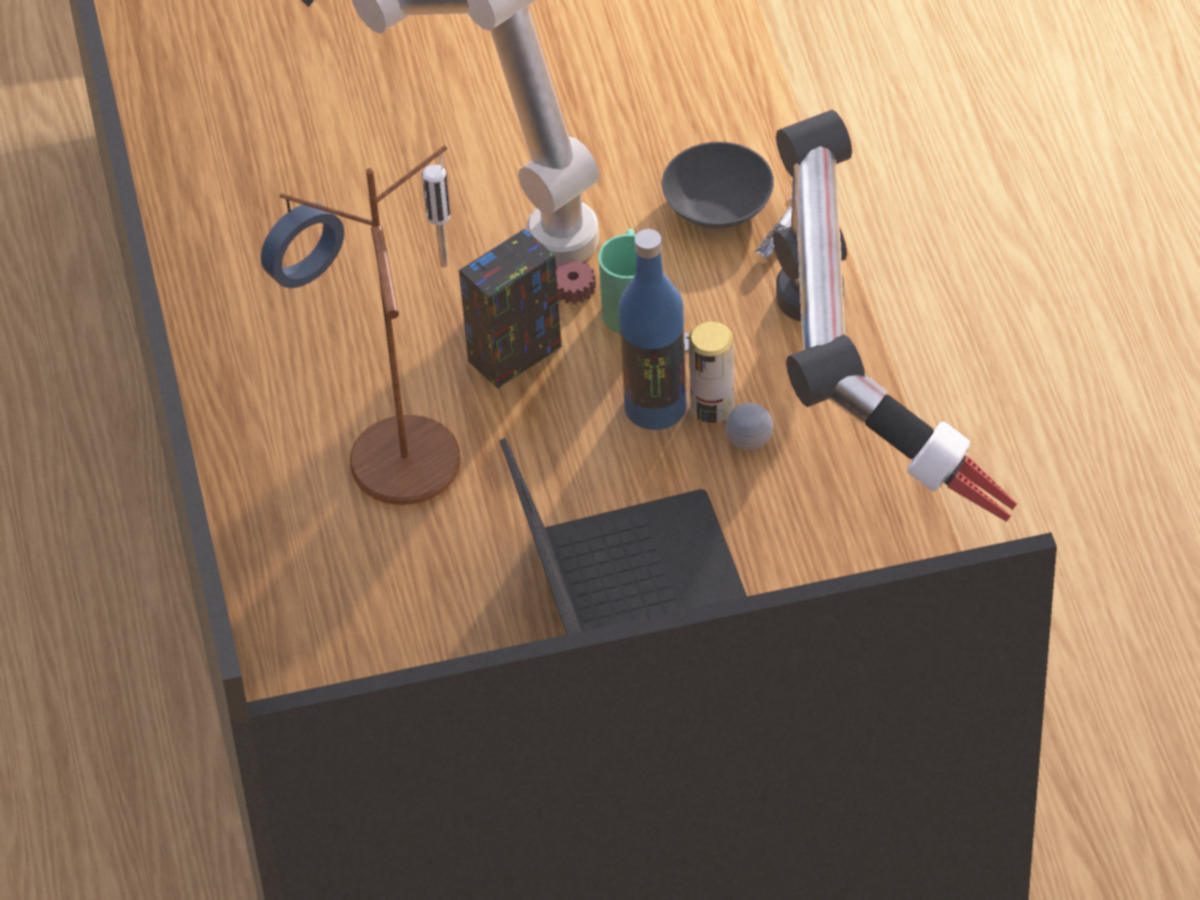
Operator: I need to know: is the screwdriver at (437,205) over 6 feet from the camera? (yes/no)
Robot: Yes
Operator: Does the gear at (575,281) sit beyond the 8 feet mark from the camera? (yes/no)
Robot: Yes
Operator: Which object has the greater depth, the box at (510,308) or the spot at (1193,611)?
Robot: The spot at (1193,611)
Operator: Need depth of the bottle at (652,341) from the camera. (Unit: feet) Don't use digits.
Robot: Fifteen feet
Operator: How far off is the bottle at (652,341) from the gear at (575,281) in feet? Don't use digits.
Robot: One foot
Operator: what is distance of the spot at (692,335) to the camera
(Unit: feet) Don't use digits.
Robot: Sixteen feet
